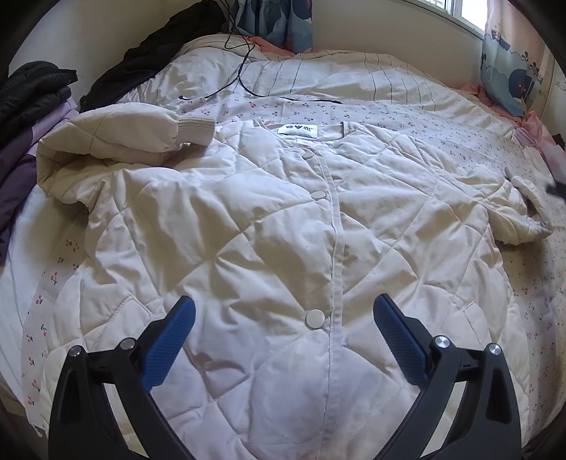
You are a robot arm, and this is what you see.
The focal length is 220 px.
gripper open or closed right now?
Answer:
Open
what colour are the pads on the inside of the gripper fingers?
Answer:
The pads are blue.
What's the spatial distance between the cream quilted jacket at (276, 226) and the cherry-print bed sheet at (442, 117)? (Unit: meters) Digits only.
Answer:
0.665
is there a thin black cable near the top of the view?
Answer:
Yes, a thin black cable hangs down and runs across the bed.
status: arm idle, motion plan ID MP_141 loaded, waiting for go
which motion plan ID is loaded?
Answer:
MP_141
